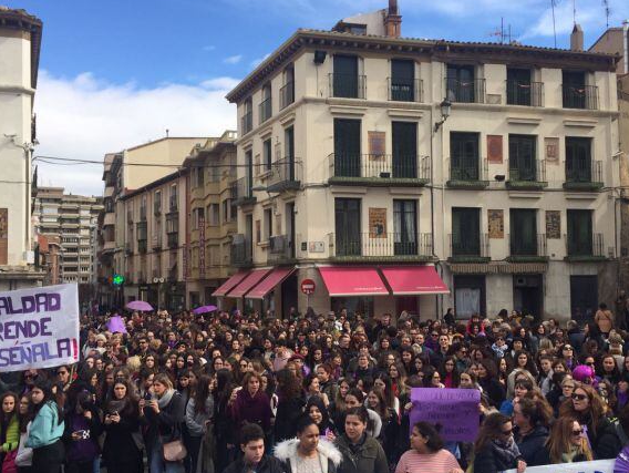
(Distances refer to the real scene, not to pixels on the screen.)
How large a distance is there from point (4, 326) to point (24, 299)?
43 centimetres

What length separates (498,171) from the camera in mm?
31093

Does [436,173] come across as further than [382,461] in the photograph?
Yes

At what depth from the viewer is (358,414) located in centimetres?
653

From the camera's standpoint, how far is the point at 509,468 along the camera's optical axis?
6167 millimetres

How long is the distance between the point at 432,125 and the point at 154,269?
32.3 meters

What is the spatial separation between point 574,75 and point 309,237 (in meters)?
15.1

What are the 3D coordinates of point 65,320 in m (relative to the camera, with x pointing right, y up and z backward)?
(-3.38, -1.15, -9.39)

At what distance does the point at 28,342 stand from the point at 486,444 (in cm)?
627

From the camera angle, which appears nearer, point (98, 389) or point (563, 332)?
point (98, 389)

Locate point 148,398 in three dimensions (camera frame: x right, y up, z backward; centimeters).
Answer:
(-214, -209, -889)

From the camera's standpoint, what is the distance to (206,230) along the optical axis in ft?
141

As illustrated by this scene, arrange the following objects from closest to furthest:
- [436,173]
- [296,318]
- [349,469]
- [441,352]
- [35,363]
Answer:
[349,469], [35,363], [441,352], [296,318], [436,173]

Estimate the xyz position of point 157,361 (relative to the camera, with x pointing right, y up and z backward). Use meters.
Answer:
(-2.64, -2.11, -11.60)

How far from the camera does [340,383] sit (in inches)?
350

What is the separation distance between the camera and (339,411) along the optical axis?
794cm

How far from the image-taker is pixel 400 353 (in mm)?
12554

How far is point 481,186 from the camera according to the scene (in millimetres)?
30596

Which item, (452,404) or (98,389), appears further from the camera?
(98,389)

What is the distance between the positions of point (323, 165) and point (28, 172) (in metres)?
11.6

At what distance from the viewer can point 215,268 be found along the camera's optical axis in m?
42.2

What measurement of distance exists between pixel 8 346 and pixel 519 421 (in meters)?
6.64

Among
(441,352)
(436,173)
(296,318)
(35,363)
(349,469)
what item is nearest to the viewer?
(349,469)
